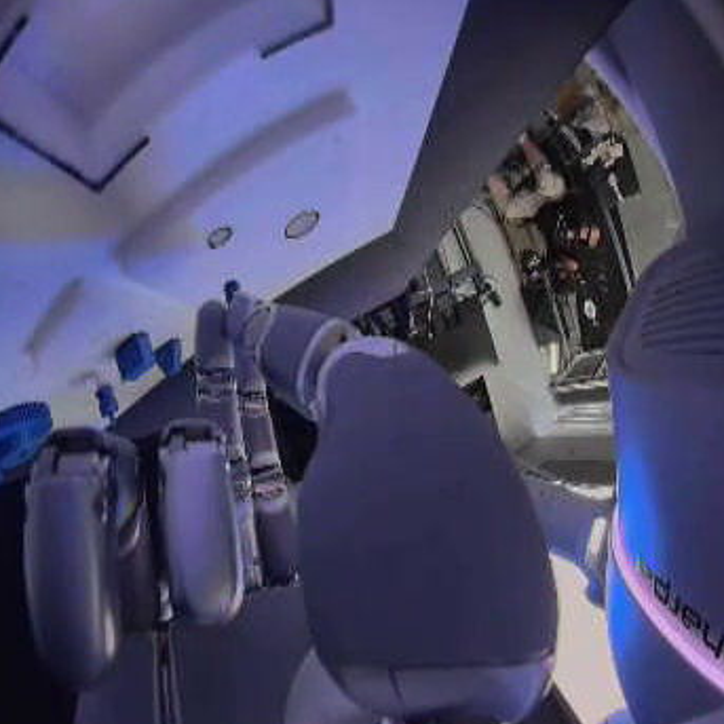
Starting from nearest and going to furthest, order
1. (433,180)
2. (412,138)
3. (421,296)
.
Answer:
(412,138)
(433,180)
(421,296)

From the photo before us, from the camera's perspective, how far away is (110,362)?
0.14 metres

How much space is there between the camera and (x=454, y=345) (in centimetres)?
159.0

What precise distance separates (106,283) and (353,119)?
12.1cm

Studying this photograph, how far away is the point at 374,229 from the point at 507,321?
2958 millimetres

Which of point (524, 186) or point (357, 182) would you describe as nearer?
point (357, 182)

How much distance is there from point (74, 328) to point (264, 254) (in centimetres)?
11.2

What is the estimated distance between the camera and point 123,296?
0.10m

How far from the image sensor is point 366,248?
0.918 ft

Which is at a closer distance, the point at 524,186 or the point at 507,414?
the point at 524,186

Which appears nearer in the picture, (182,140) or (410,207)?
(182,140)

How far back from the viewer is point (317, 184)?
0.14m

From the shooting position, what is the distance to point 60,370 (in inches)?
4.05

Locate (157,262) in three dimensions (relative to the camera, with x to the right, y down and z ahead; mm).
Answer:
(-90, -40, 105)

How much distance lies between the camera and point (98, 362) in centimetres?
12.6

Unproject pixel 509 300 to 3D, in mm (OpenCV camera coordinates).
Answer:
(1525, -535, 2766)

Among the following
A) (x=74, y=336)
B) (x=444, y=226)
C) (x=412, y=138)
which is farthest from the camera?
(x=444, y=226)

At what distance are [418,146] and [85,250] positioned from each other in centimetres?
17.4

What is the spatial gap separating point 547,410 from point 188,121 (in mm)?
3638

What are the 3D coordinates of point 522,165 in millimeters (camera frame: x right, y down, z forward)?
(1345, -1317, 2023)

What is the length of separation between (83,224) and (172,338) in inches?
4.68

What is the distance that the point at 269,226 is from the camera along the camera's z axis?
14.1cm

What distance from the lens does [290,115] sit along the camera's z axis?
0.09 metres
